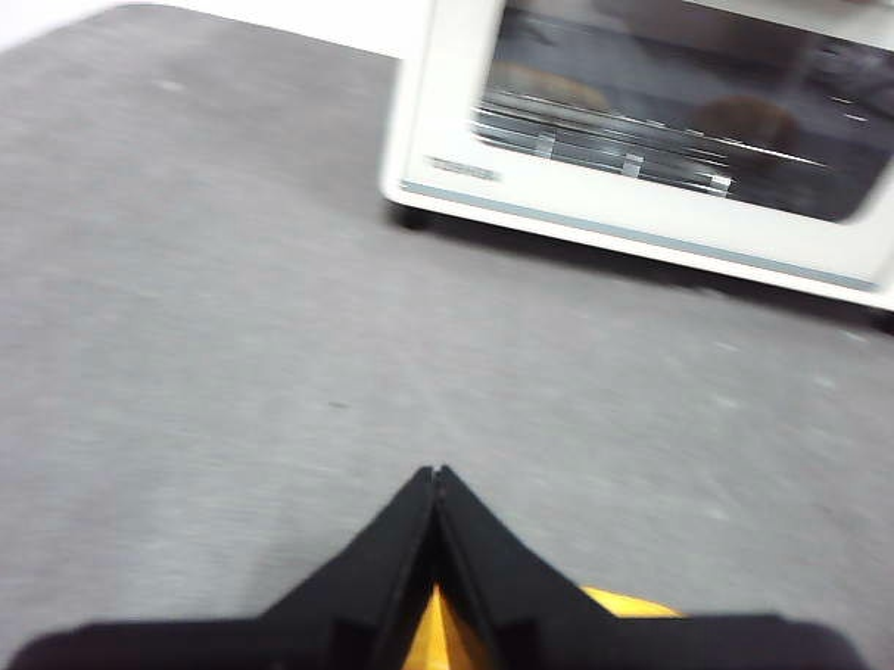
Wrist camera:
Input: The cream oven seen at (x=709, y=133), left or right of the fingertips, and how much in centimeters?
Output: Right: 14.6 cm.
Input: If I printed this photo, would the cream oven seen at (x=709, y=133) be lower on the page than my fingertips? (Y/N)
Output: N.
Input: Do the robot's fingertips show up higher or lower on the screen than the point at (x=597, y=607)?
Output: Higher.
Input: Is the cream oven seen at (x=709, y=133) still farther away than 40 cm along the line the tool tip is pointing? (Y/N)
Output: N.
